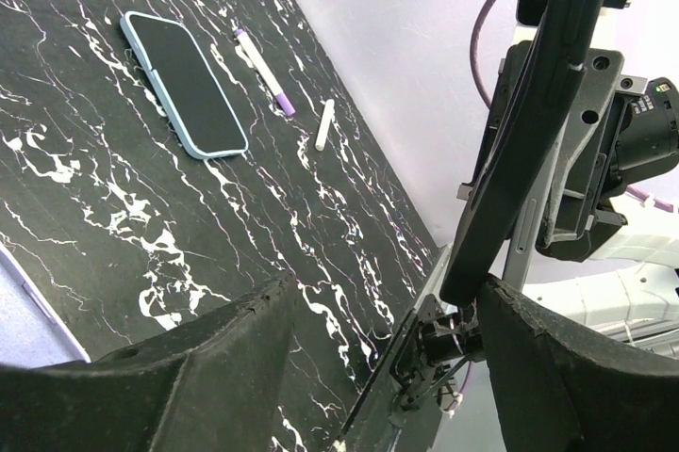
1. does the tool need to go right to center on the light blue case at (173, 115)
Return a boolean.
false
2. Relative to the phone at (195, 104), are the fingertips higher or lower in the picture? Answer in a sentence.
The fingertips are lower in the picture.
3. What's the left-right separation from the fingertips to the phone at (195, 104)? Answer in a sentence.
Lining my fingers up with the phone at (195, 104) takes a sideways move of 7.6 inches to the left.
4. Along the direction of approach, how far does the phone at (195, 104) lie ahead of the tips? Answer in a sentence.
Along the tool axis, the phone at (195, 104) sits beyond the tool tip by 10.6 inches.
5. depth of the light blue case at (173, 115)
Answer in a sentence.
The camera sees the light blue case at (173, 115) at a depth of 14.7 inches.
